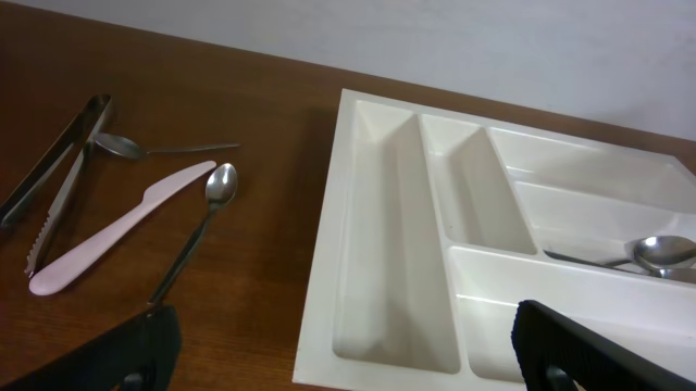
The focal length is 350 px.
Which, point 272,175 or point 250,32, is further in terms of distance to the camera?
point 250,32

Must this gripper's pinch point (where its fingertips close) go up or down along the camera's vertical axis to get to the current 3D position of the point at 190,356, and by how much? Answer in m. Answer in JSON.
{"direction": "down", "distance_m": 0.064}

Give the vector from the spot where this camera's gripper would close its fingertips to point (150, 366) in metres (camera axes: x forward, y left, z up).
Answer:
(-0.013, 0.046, -0.007)

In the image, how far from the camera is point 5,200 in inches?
10.73

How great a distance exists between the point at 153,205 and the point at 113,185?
0.05 metres

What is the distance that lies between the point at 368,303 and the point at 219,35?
0.51 metres

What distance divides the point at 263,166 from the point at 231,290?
14.6 cm

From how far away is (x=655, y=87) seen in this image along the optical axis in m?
0.59

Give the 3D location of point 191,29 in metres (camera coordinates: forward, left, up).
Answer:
(0.560, 0.252, 0.267)

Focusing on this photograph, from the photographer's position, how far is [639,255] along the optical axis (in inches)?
14.18

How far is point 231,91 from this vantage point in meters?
0.46

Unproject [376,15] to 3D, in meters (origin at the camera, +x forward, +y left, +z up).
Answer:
(0.540, -0.042, 0.278)

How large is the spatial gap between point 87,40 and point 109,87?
0.477 feet

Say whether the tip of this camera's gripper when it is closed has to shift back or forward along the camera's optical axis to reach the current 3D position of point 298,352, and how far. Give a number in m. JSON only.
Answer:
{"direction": "forward", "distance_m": 0.083}

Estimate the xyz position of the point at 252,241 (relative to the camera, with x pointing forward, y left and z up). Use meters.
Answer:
(0.289, 0.079, -0.037)

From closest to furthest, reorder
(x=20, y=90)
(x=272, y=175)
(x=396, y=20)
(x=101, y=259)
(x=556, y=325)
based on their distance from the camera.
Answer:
(x=556, y=325) < (x=101, y=259) < (x=272, y=175) < (x=20, y=90) < (x=396, y=20)

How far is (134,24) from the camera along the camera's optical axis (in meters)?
0.55

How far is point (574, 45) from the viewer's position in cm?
55.4

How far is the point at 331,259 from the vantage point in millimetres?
225

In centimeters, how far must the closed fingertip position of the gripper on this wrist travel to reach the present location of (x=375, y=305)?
17.9

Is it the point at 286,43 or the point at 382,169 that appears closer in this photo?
the point at 382,169

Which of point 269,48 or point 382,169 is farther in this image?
point 269,48

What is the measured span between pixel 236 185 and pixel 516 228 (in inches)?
9.85

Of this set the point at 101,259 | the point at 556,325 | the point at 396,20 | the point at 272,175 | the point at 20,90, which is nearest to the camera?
the point at 556,325

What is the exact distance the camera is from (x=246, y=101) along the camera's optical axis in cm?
45.2

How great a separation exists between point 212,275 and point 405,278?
14.9 centimetres

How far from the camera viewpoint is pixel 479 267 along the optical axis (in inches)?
10.48
